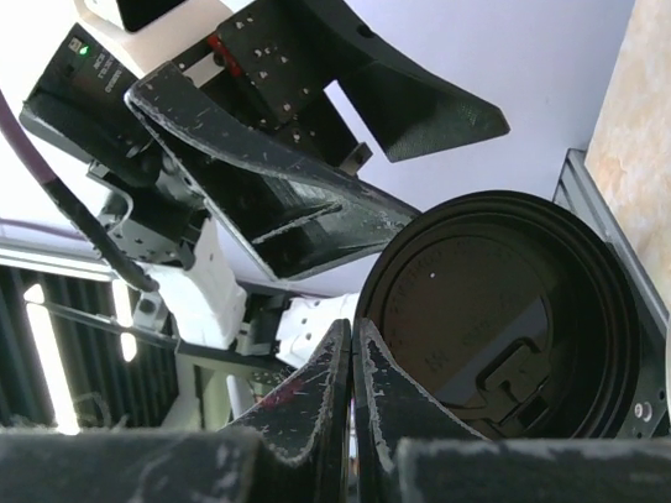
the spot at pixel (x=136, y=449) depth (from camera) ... 34 millimeters
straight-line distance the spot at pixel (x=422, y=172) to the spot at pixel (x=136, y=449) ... 702 millimeters
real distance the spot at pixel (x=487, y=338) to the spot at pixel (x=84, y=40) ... 241 millimeters
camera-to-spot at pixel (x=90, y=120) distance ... 278 millimeters
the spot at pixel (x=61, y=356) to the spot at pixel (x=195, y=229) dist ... 3284 millimeters
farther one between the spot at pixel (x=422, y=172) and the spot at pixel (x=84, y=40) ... the spot at pixel (x=422, y=172)
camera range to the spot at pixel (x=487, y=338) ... 163 millimeters
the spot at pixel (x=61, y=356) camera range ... 3232 millimeters
